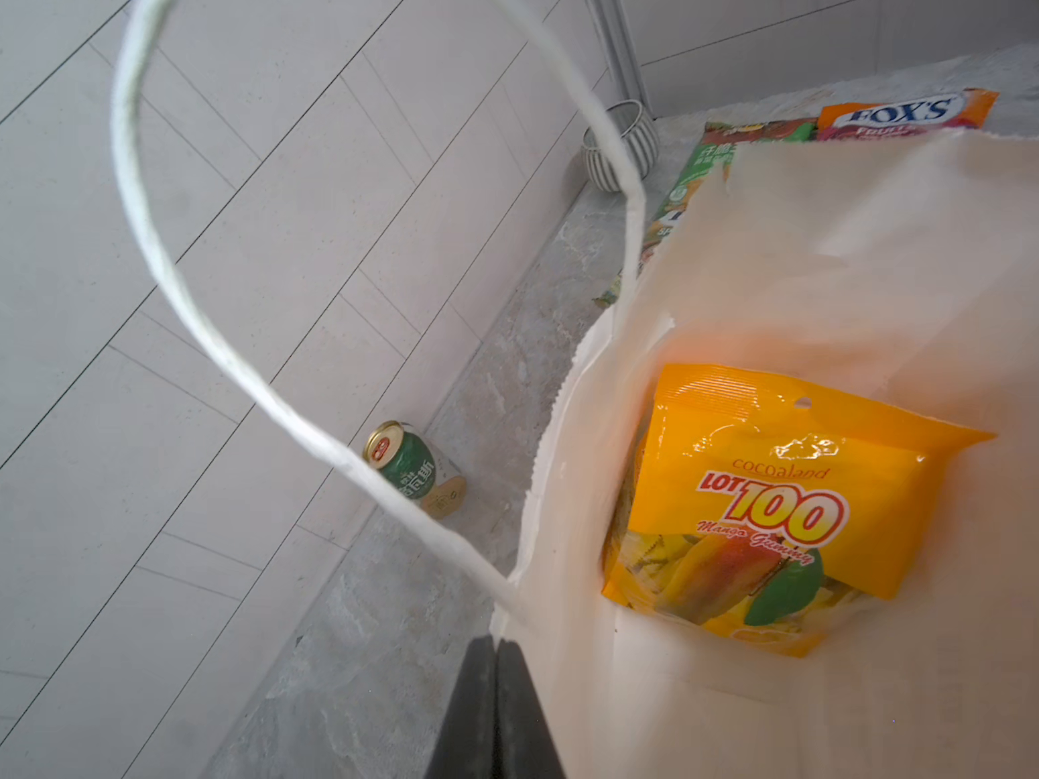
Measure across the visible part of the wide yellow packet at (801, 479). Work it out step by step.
Actual size ≈ 12.4 cm
Endpoints: (754, 644), (828, 389)
Size in pixels = √((828 − 754)² + (644 − 389)²) = 266 px
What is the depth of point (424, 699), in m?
0.418
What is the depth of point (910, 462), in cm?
18.1
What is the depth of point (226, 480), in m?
0.492
